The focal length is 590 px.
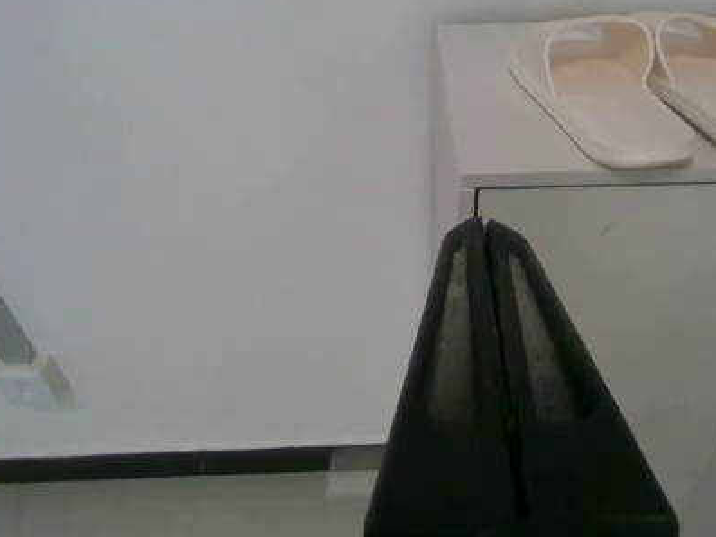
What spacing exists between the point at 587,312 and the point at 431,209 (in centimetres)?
27.2

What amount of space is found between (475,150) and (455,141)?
14 mm

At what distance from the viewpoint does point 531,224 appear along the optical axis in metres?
0.313

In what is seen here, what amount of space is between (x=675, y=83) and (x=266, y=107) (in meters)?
0.352

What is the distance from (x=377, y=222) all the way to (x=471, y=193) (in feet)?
1.057

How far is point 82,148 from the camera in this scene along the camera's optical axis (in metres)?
0.585

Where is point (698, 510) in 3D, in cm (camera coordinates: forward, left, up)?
(53.8, -33.3, -23.9)

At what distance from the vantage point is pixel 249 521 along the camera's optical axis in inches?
33.70

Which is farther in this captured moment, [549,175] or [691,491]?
[691,491]

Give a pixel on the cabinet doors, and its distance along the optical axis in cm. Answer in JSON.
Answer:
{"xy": [675, 330], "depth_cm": 37.0}

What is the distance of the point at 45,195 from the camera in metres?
0.617

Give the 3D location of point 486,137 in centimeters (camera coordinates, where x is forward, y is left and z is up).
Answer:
(32.6, -7.3, 7.4)

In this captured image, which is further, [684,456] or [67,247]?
[67,247]

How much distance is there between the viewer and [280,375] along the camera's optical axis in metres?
0.771

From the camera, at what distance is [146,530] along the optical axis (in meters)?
0.860

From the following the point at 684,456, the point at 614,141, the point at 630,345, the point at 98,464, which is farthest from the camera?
the point at 98,464

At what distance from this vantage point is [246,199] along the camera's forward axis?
612mm

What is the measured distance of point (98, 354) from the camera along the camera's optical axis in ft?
2.470
